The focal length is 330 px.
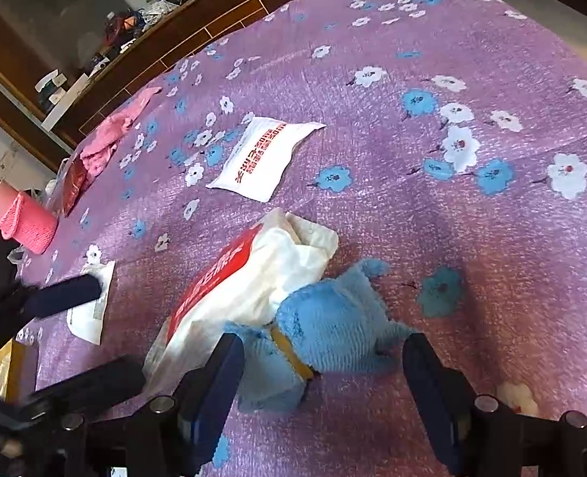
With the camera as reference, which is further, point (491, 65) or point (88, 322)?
point (88, 322)

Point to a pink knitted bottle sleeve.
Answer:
[27,222]

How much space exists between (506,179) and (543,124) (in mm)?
47

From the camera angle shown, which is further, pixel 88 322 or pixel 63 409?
pixel 88 322

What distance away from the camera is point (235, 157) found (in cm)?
25.2

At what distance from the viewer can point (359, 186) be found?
0.594ft

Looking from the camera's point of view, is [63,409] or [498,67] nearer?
[63,409]

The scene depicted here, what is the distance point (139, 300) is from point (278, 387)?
157mm

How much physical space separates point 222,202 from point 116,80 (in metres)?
1.162

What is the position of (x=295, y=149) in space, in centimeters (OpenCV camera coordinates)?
(0.1, -6.2, 22.2)

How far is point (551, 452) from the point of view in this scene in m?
0.047

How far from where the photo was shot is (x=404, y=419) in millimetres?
109

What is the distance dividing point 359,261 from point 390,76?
13.2cm

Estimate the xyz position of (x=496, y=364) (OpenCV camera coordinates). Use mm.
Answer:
(77, 48, 100)

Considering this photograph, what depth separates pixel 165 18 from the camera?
0.846m

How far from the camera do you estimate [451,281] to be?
127 mm

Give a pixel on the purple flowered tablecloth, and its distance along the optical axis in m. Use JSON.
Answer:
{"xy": [563, 267], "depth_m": 0.101}

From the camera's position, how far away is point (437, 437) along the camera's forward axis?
0.226ft

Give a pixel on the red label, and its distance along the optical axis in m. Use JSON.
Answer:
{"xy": [216, 272], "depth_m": 0.143}

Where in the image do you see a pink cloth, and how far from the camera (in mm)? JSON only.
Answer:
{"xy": [112, 134], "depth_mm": 463}

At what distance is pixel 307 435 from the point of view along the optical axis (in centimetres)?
12.4
